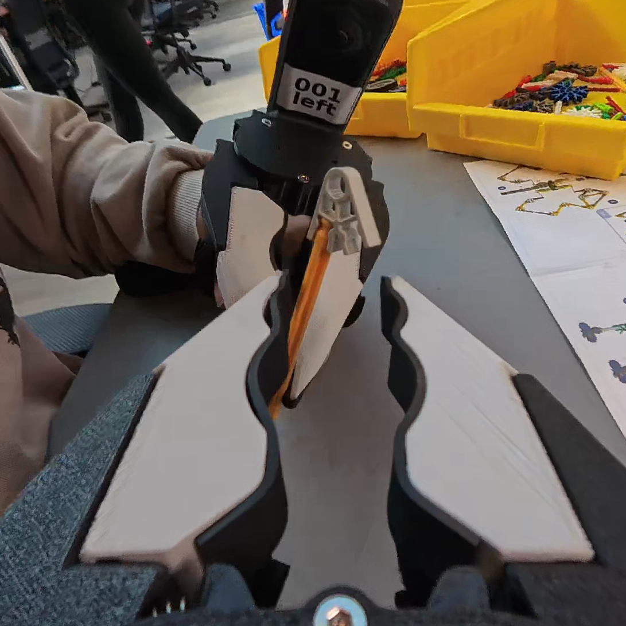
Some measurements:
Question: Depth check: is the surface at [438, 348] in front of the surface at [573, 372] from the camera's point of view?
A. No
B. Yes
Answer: B.

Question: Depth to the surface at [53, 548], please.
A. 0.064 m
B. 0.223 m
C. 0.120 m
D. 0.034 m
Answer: A.

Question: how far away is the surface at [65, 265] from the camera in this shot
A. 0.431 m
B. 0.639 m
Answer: A.

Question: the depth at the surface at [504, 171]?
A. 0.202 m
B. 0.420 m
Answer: B.

